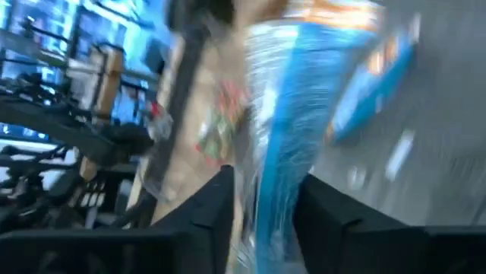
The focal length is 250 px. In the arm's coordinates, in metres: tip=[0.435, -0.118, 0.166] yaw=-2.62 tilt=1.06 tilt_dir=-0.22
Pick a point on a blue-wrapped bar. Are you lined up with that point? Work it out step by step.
Blue-wrapped bar: pixel (270, 175)
Going straight down, the gripper lands at: (413, 191)
Error right in the picture ≈ 0.018 m (measured in the arm's xy plane; from this camera angle, the point appears left of the landing spot)
Error up in the picture ≈ -0.001 m
Picture right, in the arm's axes = (cos(yaw), sin(yaw)) = (cos(-2.62), sin(-2.62)) = (-0.867, -0.498)
Picture up, in the arm's axes = (-sin(yaw), cos(yaw)) = (0.498, -0.867)
Move = error right · picture right + error up · picture up = 0.018 · (-0.867, -0.498) + (-0.001) · (0.498, -0.867) = (-0.016, -0.008) m
Target = tip + move = (0.435, -0.118) + (-0.016, -0.008) = (0.419, -0.126) m
Distance to move = √((-0.016)² + (-0.008)²) = 0.018 m
Lined up (within 0.02 m)? 0.018 < 0.02, so yes
